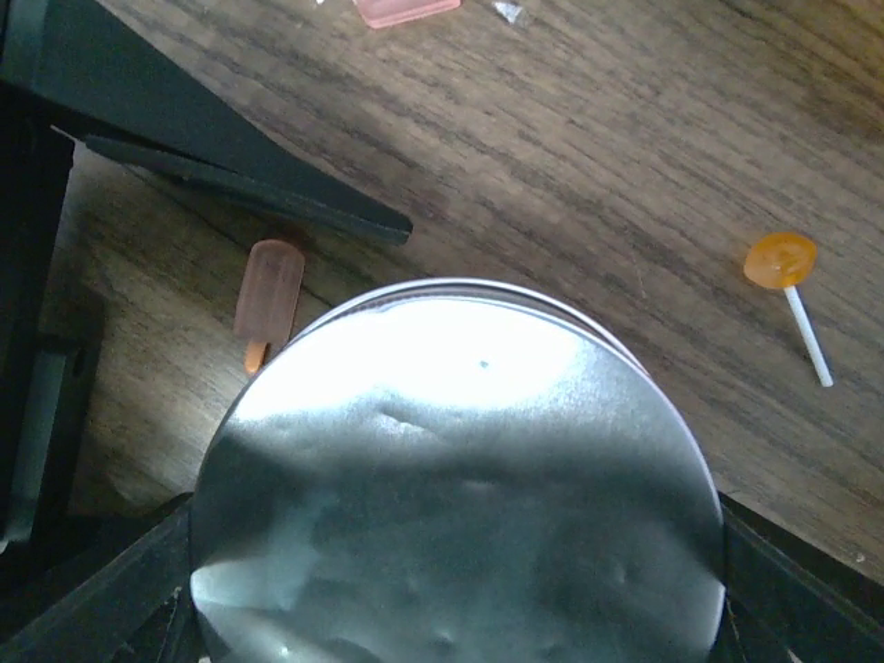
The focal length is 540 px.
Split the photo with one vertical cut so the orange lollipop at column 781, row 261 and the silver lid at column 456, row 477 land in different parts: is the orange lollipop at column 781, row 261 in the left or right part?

right

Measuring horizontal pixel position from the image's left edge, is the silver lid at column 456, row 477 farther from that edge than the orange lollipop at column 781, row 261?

no

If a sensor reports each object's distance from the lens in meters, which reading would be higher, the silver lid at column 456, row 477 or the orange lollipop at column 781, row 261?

the orange lollipop

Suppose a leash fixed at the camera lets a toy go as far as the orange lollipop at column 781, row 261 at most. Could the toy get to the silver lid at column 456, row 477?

yes

